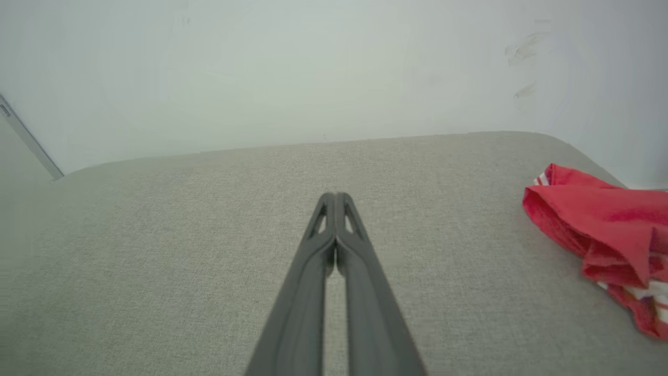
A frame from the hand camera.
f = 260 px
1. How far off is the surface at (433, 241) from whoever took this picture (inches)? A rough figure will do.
I'd say 11 inches.
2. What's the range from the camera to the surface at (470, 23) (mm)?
Approximately 511 millimetres.
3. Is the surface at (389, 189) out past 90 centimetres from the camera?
No
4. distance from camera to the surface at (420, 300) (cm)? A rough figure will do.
Around 22 centimetres.
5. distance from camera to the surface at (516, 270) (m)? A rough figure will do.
I'd estimate 0.23 metres.
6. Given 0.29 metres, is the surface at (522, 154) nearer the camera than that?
No
